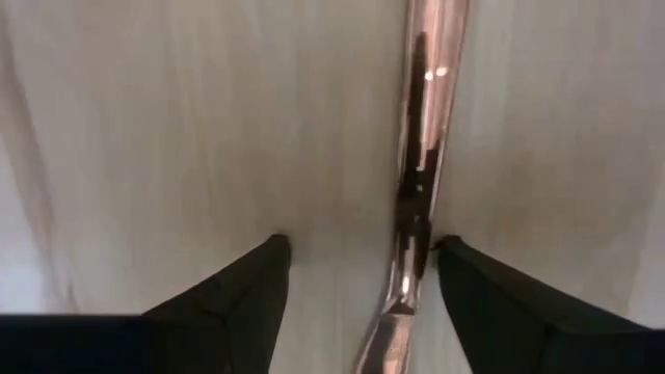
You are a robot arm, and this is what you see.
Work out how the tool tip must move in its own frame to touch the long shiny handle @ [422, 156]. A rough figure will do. right: 1 centimetre, up: 3 centimetres, back: 2 centimetres
